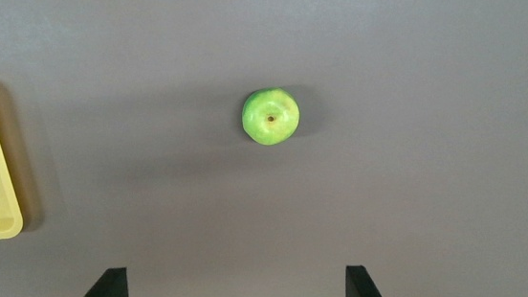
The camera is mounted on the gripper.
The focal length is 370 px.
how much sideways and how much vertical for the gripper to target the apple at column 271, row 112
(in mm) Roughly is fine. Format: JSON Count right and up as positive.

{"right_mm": 27, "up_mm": 55}

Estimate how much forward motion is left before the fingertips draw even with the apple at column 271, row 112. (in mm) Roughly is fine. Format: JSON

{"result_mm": 344}

